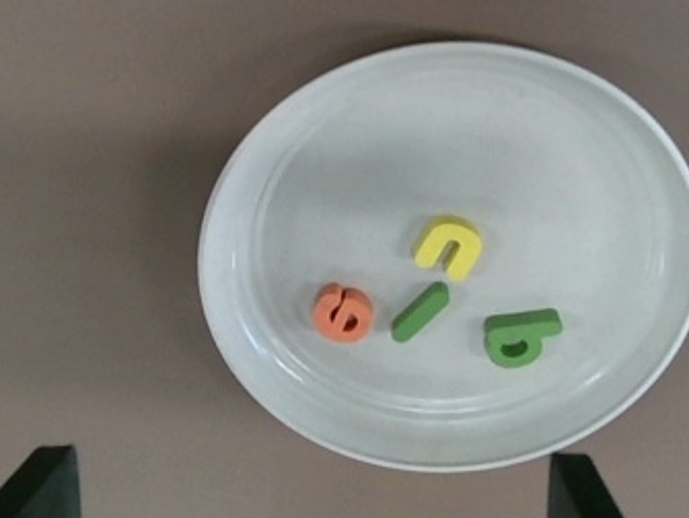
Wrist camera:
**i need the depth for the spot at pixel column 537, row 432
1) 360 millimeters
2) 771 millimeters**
1

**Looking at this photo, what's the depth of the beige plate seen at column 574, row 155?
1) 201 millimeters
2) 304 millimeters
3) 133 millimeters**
2

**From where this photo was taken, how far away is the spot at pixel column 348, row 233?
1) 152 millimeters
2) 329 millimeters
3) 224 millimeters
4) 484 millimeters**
2

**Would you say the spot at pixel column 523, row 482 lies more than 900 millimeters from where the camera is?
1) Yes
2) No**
2

